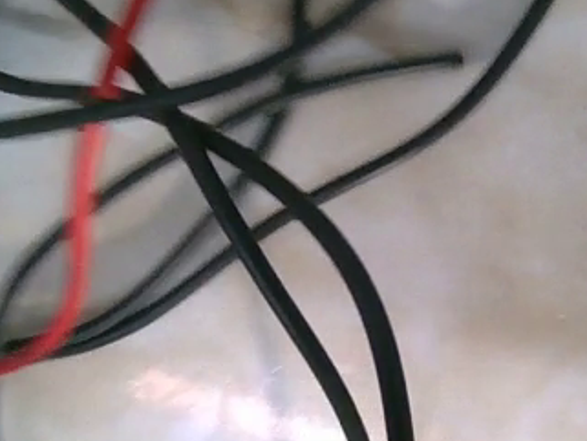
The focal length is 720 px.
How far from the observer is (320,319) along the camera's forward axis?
0.14 m

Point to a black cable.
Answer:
[375, 348]

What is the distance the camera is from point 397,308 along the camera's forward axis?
136mm

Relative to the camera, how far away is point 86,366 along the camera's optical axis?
16.0 centimetres

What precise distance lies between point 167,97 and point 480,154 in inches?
2.15

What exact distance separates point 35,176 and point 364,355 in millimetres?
77

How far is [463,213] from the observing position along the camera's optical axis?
130 millimetres

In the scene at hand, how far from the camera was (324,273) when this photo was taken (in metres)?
0.14

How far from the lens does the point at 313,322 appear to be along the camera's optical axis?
142mm

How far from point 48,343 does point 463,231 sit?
8.9cm

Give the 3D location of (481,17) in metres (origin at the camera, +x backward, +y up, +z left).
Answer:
(-0.125, 0.035, -0.033)

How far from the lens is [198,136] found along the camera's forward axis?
0.415ft

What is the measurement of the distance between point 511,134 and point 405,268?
3.1 centimetres

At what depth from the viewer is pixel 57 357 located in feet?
0.53

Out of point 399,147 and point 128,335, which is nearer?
point 399,147

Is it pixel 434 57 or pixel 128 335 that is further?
pixel 128 335

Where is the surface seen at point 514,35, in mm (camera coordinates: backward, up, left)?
(-122, 31, -38)
